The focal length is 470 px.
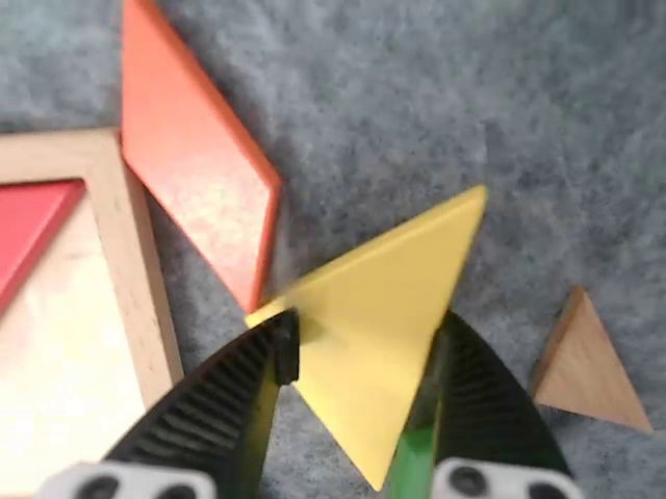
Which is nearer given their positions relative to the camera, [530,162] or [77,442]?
[530,162]

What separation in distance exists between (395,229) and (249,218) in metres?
0.034

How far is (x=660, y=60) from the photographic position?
103mm

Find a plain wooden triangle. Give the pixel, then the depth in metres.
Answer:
(583, 369), 0.128 metres

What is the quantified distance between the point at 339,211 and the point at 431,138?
0.089 feet

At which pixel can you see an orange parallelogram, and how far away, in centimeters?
[198, 178], 10.6 centimeters

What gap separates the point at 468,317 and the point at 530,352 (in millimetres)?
22

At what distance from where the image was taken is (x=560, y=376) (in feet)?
0.421

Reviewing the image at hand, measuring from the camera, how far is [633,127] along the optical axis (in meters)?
0.108

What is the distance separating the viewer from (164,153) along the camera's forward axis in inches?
4.10

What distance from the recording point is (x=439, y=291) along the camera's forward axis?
0.109 m

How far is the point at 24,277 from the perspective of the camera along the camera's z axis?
0.118 meters

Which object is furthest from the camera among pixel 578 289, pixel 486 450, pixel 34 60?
pixel 578 289

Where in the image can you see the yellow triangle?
(376,312)

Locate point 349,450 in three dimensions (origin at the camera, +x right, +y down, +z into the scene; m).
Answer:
(0.006, 0.062, 0.143)

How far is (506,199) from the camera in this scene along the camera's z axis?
0.114 meters

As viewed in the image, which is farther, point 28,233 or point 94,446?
point 94,446

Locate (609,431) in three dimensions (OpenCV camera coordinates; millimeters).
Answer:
(84, 56, 141)

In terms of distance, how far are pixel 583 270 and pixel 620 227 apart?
0.014 metres

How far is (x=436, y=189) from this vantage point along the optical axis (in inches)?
4.45
